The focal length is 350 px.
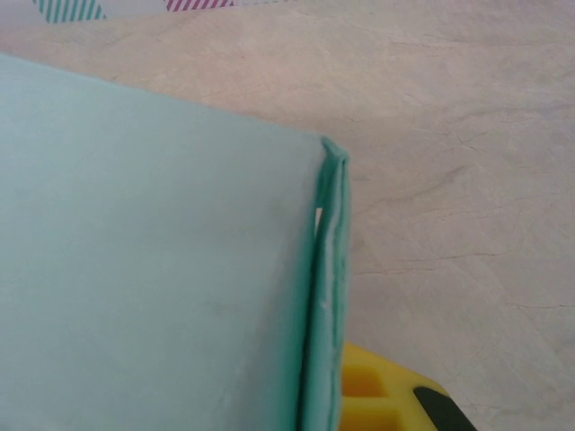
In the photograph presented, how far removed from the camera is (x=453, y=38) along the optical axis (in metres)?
0.330

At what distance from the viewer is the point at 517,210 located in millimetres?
232

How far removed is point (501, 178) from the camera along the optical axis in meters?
0.247

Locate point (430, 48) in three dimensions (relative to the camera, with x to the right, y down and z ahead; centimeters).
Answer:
(13.8, -15.7, 32.7)

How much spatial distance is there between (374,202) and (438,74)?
5.78 inches

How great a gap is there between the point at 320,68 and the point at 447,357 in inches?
10.47

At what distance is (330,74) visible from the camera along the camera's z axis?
328mm

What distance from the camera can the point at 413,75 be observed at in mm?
312

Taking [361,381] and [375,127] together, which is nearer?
[361,381]

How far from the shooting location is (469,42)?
32.4cm

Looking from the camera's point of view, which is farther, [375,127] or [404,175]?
[375,127]

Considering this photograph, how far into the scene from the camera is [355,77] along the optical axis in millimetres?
321

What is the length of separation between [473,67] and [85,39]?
431 mm

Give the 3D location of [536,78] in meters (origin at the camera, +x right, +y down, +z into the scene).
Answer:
(0.210, -0.115, 0.290)

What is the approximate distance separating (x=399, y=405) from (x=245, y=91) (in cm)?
31.8

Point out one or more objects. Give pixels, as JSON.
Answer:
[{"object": "box", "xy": [152, 268]}]

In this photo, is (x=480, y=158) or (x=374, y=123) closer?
(x=480, y=158)

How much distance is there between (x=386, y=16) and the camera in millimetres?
362
